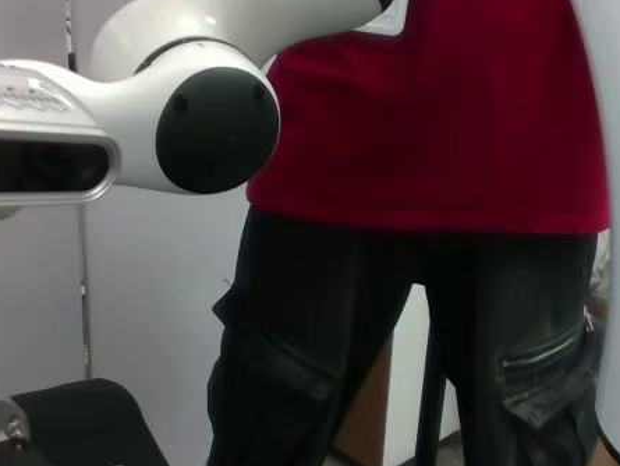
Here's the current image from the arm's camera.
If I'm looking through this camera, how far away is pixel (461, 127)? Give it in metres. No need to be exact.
~0.79 m
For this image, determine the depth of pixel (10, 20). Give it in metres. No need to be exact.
~1.18 m
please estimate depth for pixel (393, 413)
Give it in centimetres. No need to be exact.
~171 cm
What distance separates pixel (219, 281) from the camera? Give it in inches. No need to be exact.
~58 in
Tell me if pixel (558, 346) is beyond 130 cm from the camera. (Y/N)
N
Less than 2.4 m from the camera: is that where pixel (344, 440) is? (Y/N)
Y
